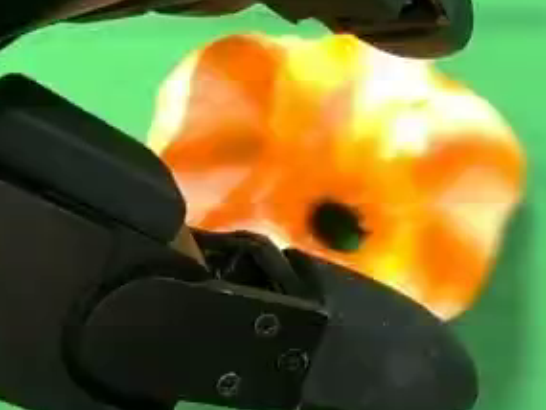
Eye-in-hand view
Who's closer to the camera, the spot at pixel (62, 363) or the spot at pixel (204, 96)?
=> The spot at pixel (62, 363)
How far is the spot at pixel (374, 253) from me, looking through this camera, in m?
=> 0.194 m
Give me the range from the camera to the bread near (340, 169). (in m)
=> 0.200 m
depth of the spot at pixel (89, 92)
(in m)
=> 0.320 m
